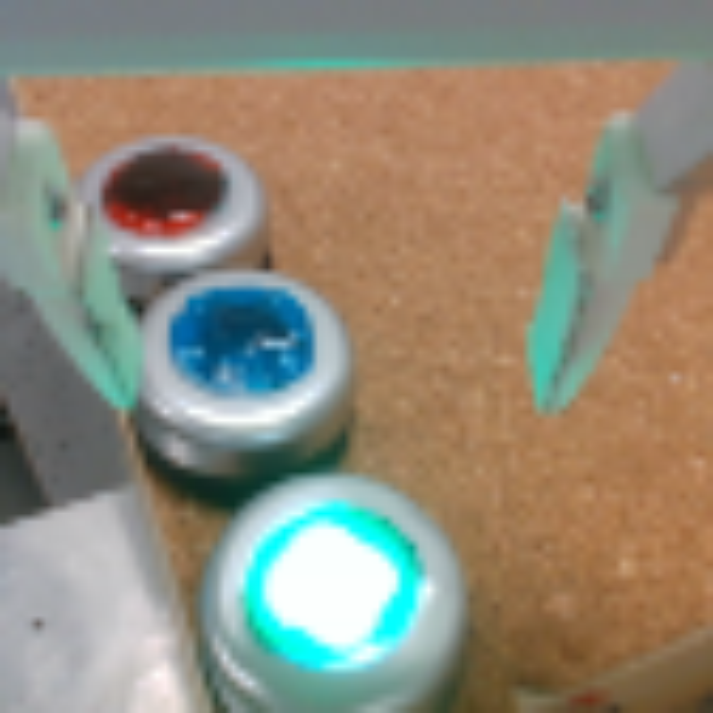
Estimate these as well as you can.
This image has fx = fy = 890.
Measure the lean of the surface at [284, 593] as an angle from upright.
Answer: Around 89°
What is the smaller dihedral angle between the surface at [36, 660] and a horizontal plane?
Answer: Around 2°
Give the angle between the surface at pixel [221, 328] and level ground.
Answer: Around 8°
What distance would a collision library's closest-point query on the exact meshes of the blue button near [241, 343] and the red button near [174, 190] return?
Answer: Around 3.3 cm
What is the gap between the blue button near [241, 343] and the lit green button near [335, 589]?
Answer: Around 3.8 cm
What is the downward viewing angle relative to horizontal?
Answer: Around 50°
